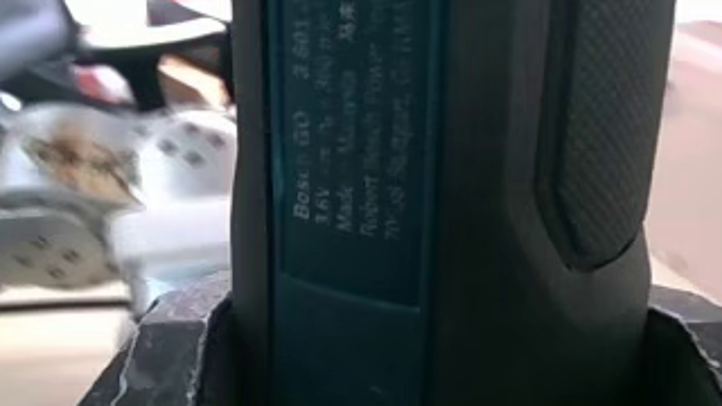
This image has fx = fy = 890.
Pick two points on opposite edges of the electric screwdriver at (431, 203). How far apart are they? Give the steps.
Physical size ≈ 3.3 cm
Endpoints: (235, 203), (646, 203)
Size in pixels = 646 − 235 = 411 px
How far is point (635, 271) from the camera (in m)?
0.073
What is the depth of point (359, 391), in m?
0.071
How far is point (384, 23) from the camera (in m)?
0.061
